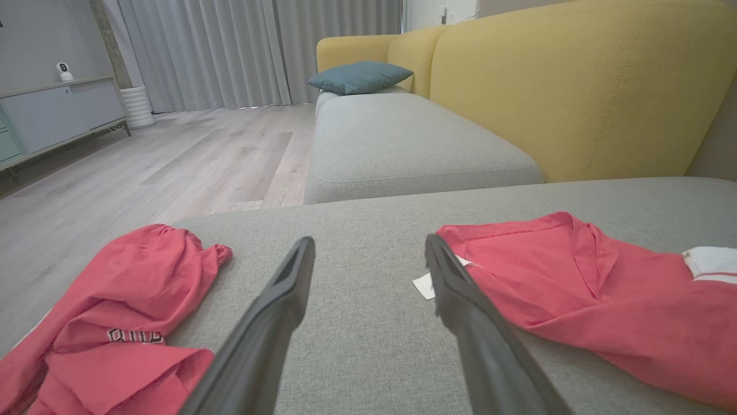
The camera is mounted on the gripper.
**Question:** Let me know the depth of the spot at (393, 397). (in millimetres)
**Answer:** Roughly 186 millimetres.

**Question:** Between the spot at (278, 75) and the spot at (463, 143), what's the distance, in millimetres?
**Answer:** Roughly 3325 millimetres.

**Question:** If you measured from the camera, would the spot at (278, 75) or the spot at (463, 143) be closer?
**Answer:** The spot at (463, 143).

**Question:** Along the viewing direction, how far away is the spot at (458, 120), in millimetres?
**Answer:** Roughly 941 millimetres.

